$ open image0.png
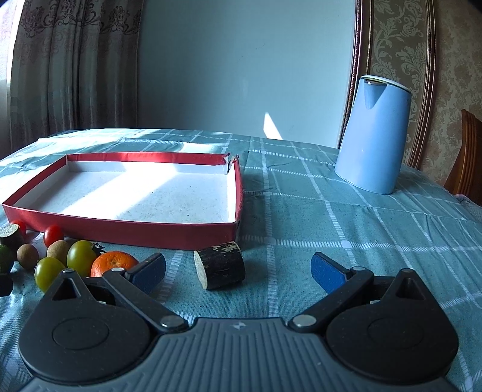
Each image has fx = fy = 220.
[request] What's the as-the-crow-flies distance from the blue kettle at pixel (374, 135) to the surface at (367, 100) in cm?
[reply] About 7.1 cm.
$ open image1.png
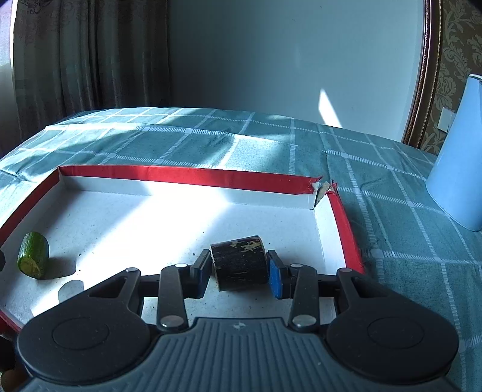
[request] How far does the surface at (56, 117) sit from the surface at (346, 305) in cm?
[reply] About 106.0 cm.
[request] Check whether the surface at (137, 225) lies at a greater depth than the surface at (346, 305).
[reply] Yes.
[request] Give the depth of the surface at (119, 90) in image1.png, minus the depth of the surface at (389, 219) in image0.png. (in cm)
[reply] 53.8 cm.
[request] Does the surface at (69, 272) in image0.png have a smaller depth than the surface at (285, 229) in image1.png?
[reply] Yes.
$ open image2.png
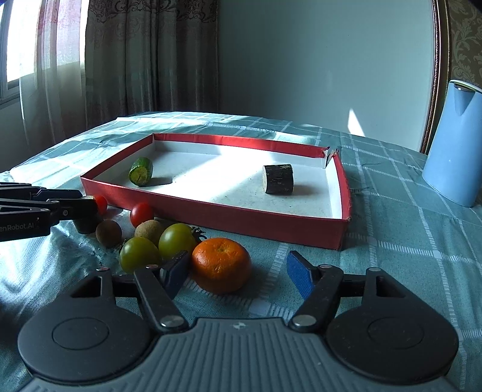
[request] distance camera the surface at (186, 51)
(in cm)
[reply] About 107.9 cm.
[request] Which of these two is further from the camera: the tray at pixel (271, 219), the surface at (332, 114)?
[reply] The surface at (332, 114).
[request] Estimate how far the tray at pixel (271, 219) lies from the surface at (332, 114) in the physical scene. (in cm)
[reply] About 101.5 cm.
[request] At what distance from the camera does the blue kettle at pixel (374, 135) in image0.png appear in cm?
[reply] About 36.2 cm.
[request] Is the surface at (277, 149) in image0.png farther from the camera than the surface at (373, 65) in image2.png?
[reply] No.
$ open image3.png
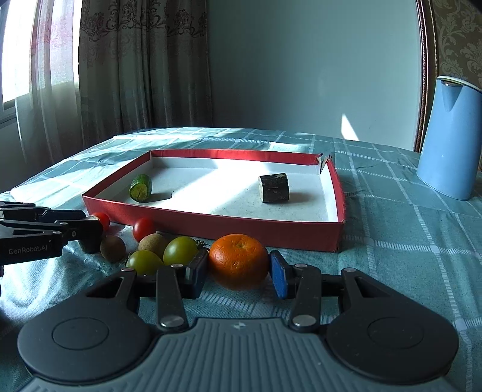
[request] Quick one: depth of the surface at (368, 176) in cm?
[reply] About 35.2 cm.
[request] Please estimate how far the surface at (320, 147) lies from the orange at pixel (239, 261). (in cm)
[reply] About 44.8 cm.
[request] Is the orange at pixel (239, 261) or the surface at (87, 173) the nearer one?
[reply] The orange at pixel (239, 261).
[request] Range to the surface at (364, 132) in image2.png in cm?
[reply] About 92.3 cm.
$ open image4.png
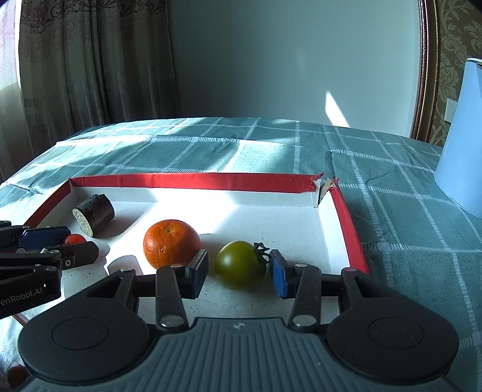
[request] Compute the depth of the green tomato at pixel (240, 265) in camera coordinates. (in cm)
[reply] About 12.5 cm.
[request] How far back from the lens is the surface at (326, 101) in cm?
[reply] About 83.5 cm.
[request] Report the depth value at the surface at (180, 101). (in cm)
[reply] About 119.5 cm.
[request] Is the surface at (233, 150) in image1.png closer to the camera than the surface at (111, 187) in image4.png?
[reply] No.
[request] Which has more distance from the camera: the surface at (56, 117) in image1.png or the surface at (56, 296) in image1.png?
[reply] The surface at (56, 117) in image1.png.
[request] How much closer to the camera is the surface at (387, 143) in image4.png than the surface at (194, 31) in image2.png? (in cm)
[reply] 63.0 cm.
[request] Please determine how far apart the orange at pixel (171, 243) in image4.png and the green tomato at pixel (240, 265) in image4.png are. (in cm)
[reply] About 5.4 cm.
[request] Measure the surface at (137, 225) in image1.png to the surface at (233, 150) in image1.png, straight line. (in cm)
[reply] About 18.7 cm.
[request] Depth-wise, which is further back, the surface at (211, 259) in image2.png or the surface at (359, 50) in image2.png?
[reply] The surface at (359, 50) in image2.png.
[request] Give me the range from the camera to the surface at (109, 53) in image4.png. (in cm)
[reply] About 71.3 cm.
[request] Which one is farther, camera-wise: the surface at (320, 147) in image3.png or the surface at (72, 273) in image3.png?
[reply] The surface at (320, 147) in image3.png.
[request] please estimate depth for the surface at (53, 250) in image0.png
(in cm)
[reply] About 14.8 cm.
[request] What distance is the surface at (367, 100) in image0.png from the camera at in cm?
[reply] About 35.0 cm.
